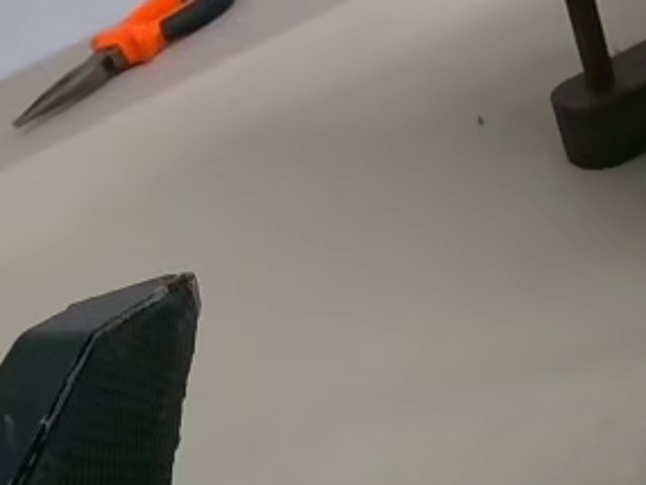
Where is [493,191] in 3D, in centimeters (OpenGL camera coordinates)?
(4.7, 1.4, -24.4)

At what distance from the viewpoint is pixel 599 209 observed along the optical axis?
0.712 ft

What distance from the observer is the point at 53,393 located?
0.07 metres

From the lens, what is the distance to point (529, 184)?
0.24 m

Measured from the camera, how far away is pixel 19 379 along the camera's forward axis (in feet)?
0.24

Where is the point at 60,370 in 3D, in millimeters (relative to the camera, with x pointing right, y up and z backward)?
(-21, -10, -74)

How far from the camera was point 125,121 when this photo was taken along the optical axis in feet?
1.40

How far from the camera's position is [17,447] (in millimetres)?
67

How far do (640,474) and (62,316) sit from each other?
0.10 metres

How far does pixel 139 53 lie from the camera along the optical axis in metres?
0.50

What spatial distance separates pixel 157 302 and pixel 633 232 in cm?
14.2

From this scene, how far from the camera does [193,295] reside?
0.11 metres

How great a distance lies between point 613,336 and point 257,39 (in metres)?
0.32

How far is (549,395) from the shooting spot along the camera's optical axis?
16.9cm

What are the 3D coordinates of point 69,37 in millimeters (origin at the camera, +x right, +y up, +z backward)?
(-164, 134, -601)
